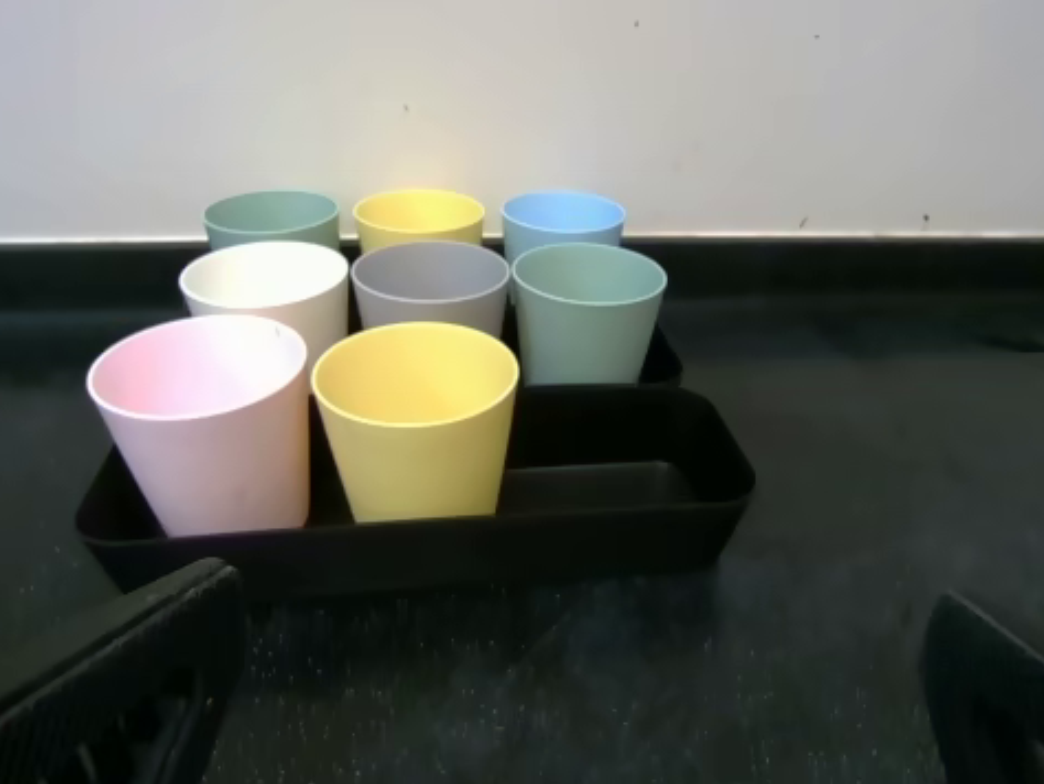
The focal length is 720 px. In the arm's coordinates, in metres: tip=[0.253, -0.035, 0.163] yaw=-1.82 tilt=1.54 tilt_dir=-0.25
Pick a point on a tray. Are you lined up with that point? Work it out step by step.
Tray: pixel (626, 476)
Going straight down, the gripper lands: below the image
Gap right in the image ≈ 0.031 m
Gap up in the image ≈ 0.222 m
Image right, in the arm's axes = (cos(yaw), sin(yaw)) = (cos(-1.82), sin(-1.82)) = (-0.247, -0.969)
Image up, in the arm's axes = (-sin(yaw), cos(yaw)) = (0.969, -0.247)
Move = gap right × image right + gap up × image up = 0.031 × (-0.247, -0.969) + 0.222 × (0.969, -0.247) = (0.207, -0.085) m
New position = tip + move = (0.253, -0.035) + (0.207, -0.085) = (0.460, -0.120) m
Length of the move = √(0.207² + (-0.085)²) = 0.224 m
Lined up (within 0.02 m)? 0.224 ≥ 0.02, so no
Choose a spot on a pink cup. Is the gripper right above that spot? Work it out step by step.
Pink cup: pixel (205, 419)
Going straight down, the gripper lands: below the image
Gap right in the image ≈ -0.119 m
Gap up in the image ≈ 0.129 m
Image right, in the arm's axes = (cos(yaw), sin(yaw)) = (cos(-1.82), sin(-1.82)) = (-0.247, -0.969)
Image up, in the arm's axes = (-sin(yaw), cos(yaw)) = (0.969, -0.247)
Move = gap right × image right + gap up × image up = -0.119 × (-0.247, -0.969) + 0.129 × (0.969, -0.247) = (0.154, 0.083) m
New position = tip + move = (0.253, -0.035) + (0.154, 0.083) = (0.407, 0.048) m
Length of the move = √(0.154² + 0.083²) = 0.175 m
Lined up (within 0.02 m)? 0.175 ≥ 0.02, so no
